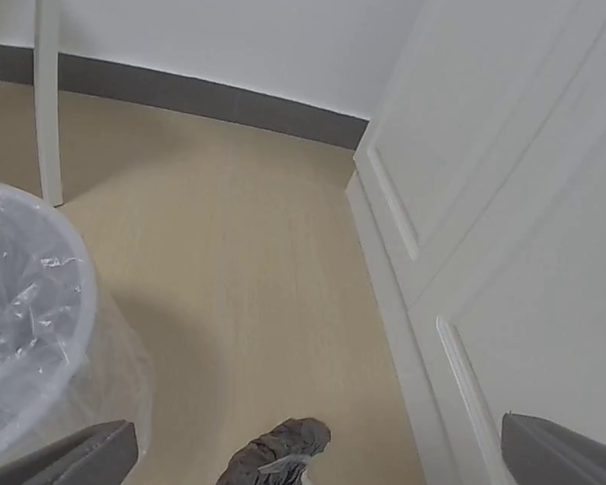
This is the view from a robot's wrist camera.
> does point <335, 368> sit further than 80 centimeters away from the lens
No
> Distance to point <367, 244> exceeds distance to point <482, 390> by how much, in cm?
35.8 centimeters
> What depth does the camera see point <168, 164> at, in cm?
75.3 centimeters
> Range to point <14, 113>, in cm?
71.0 centimeters
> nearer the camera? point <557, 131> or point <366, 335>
Point <557, 131>
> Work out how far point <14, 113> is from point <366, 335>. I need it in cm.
83.9 centimeters
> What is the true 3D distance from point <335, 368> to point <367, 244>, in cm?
26.9 centimeters
